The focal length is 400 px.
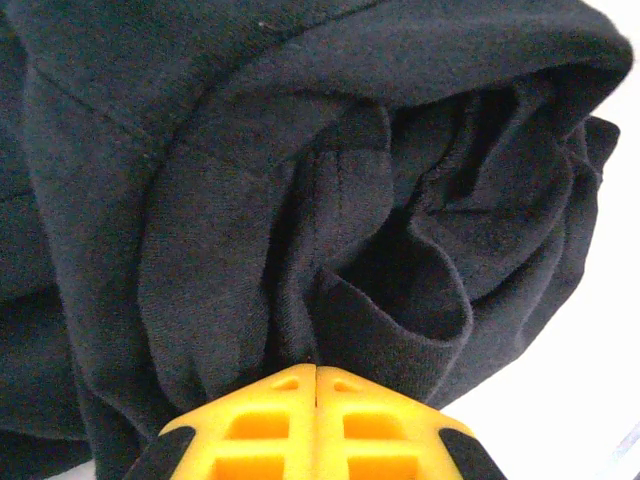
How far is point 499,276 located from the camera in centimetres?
10.9

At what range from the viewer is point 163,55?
0.064 metres

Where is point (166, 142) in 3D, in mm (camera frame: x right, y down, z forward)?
(-26, -18, 68)

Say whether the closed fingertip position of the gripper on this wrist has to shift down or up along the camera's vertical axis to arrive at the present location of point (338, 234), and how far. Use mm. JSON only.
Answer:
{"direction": "up", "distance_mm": 36}

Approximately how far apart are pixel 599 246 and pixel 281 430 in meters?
0.163

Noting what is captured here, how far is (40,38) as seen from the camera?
6.3 centimetres

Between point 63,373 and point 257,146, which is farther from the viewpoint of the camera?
point 63,373

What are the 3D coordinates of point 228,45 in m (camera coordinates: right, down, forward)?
(-0.014, -0.033, 0.065)

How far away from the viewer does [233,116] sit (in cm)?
6.9

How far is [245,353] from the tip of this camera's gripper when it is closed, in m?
0.021

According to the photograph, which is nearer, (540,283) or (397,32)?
(397,32)

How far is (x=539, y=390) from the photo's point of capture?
0.483 feet

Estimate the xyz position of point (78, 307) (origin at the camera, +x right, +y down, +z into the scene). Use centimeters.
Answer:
(-4.7, 1.3, 7.8)

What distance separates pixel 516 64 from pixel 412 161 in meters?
0.031

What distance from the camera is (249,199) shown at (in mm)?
75

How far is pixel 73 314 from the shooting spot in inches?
3.09

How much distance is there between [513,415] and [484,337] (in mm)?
57

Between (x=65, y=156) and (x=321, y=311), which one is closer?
(x=65, y=156)

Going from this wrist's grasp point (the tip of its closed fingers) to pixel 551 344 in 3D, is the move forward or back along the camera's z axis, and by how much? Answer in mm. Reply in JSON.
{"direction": "forward", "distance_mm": 59}

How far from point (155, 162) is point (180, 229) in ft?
0.042

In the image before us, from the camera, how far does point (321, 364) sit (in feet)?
0.314

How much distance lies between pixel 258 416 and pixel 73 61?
0.224 ft

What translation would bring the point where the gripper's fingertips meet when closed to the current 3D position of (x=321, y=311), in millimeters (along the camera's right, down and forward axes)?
(1, -18, 2)

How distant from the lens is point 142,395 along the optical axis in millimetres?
86
